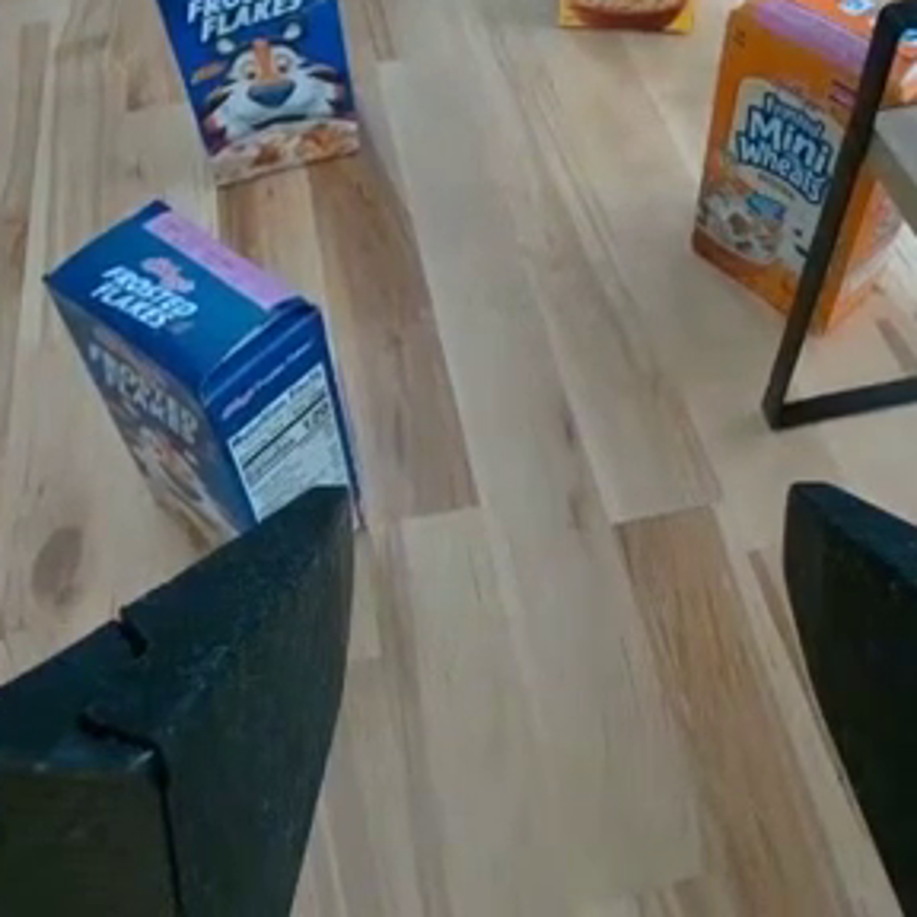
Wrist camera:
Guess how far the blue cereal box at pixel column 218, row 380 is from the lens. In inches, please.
About 11 in
